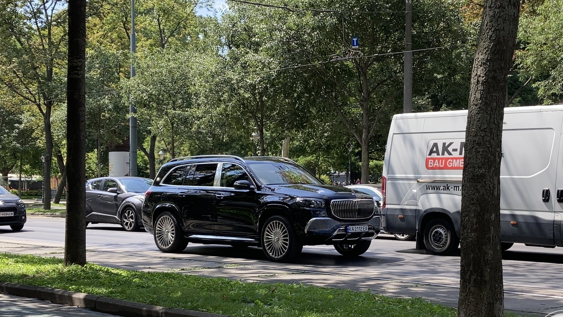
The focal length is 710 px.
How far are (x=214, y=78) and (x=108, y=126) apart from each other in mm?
13207

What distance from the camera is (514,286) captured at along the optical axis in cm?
1009

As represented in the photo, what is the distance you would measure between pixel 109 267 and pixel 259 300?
4571 millimetres

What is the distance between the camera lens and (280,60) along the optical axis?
29.4 m

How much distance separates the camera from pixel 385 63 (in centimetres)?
2936

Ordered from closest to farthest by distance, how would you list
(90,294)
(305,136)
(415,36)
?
(90,294), (415,36), (305,136)

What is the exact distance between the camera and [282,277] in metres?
10.9

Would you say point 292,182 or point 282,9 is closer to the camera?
point 292,182

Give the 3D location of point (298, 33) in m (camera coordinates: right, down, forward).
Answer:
(0.71, -5.09, 28.71)

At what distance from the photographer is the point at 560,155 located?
13.0 metres

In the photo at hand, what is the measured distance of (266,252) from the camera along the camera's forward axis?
44.0ft

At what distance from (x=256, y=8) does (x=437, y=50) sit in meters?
8.68

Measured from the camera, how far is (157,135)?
143 ft

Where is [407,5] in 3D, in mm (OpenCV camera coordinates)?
(4238, -5118, 23664)

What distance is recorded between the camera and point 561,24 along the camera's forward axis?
29.2 m

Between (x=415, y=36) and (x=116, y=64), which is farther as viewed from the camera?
(x=116, y=64)

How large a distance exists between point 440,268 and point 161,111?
27815 millimetres

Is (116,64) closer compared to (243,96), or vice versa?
(243,96)

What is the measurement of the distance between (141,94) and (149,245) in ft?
69.6

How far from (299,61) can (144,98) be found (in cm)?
1141

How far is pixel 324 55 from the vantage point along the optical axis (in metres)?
29.5

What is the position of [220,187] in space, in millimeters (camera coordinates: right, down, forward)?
(-1233, 578, 14193)

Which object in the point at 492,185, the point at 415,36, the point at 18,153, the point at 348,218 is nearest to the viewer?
the point at 492,185
